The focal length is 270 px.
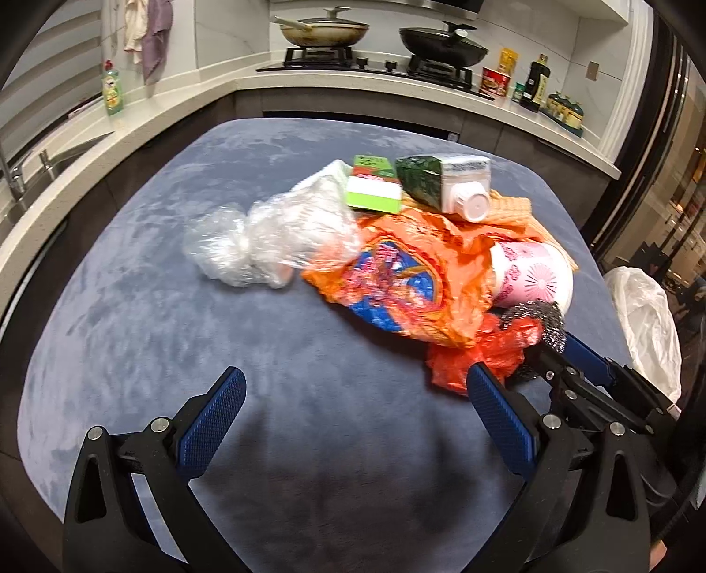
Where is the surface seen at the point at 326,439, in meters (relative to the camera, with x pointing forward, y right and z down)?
(0.142, -0.016, 0.090)

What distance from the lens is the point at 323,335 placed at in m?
0.18

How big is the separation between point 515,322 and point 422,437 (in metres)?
0.09

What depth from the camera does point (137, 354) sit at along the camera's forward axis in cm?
15.4

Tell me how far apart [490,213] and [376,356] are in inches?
5.87

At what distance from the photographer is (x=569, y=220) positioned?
341mm

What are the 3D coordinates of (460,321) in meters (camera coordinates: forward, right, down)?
(0.149, 0.062, 0.020)

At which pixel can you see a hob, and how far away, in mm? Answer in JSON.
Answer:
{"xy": [375, 66], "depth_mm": 692}

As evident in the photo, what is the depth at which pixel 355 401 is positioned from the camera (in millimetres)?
158

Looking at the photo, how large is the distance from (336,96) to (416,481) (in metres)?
0.81

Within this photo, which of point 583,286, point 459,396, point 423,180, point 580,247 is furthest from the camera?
point 580,247

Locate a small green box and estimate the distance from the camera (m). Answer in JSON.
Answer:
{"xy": [375, 185], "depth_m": 0.188}

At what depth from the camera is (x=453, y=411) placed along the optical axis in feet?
0.52

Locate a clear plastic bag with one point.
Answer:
(265, 238)

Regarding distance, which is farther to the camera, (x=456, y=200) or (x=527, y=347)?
(x=456, y=200)

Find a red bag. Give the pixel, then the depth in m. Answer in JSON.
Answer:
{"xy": [481, 353], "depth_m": 0.147}

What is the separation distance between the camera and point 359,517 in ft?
0.37

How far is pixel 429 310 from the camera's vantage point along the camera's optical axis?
0.16 m

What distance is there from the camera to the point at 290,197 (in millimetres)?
180

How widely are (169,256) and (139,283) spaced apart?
0.131 ft

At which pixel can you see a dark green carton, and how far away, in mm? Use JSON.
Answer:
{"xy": [441, 181], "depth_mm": 186}

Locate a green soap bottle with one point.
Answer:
[113,91]

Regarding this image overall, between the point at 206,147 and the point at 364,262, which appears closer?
the point at 364,262
